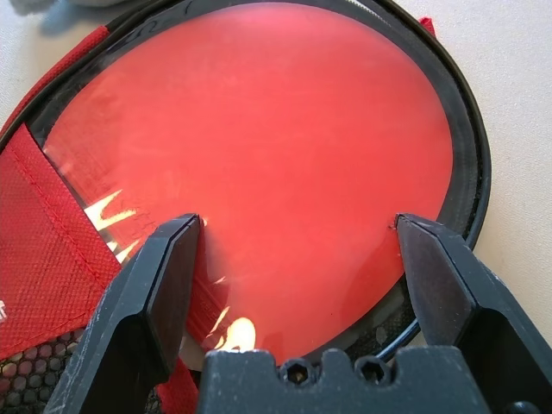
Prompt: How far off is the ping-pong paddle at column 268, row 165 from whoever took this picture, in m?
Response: 0.141

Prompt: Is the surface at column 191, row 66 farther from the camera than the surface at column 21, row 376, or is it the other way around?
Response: surface at column 191, row 66

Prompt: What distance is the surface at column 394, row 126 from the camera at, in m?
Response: 0.150

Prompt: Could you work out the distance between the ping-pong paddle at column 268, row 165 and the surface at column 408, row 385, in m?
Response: 0.100

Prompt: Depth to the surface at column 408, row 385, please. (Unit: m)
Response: 0.055

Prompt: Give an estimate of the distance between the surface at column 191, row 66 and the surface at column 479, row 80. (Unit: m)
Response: 0.132

